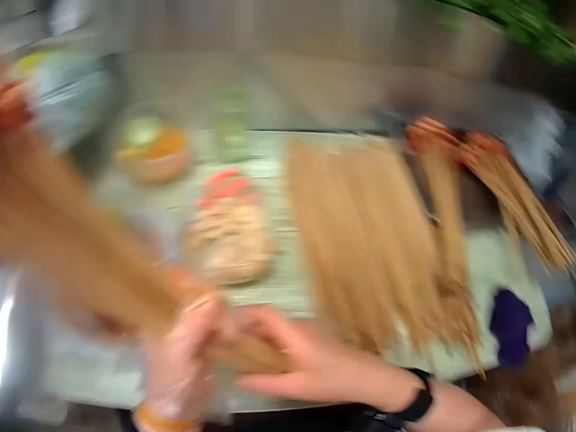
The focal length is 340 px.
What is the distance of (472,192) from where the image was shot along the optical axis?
2.217 ft

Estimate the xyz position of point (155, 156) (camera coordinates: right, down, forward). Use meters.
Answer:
(-0.239, -0.105, 0.567)

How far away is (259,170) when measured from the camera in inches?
25.42

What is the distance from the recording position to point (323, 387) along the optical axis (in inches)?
10.37

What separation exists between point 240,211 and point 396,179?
0.324 m

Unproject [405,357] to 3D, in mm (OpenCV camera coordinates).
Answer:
(188, 224, 473)

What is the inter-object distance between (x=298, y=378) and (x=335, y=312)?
9.42 inches

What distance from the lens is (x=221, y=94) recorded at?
60.0cm

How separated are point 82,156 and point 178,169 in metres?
0.183

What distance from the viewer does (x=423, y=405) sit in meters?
0.282

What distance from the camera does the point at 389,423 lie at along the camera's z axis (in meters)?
0.299

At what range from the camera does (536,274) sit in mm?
573

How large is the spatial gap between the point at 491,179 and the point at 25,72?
3.115 ft

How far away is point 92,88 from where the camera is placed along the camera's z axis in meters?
0.451

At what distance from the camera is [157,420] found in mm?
231

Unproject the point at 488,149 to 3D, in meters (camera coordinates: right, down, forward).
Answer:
(0.496, -0.150, 0.706)

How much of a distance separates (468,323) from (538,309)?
0.192 meters
